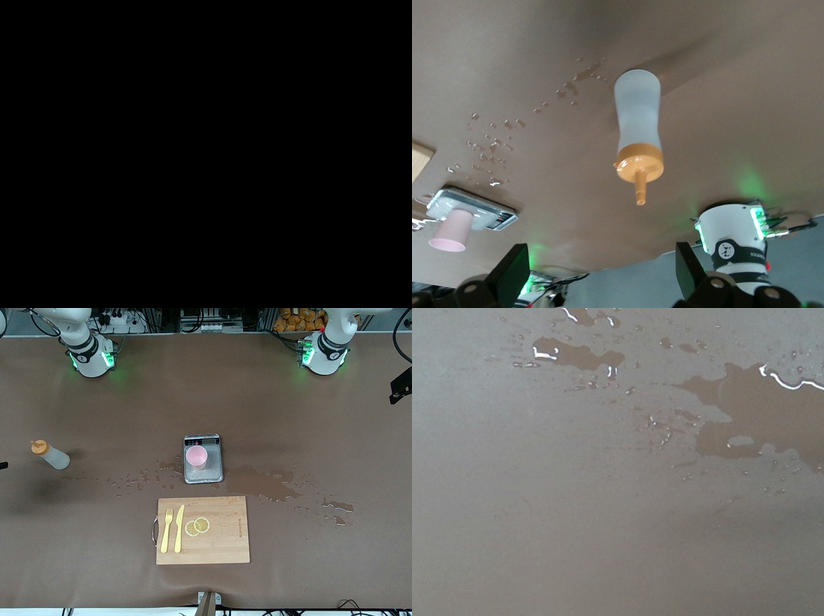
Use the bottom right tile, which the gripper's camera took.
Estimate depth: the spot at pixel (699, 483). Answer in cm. 64.5 centimeters
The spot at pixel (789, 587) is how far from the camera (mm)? 670 millimeters
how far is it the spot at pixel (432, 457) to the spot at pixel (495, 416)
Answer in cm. 10.6 centimeters
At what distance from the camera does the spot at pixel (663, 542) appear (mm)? 656 millimeters
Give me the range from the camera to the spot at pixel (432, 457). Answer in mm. 630 millimeters
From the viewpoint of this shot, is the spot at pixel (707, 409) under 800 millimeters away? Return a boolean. True
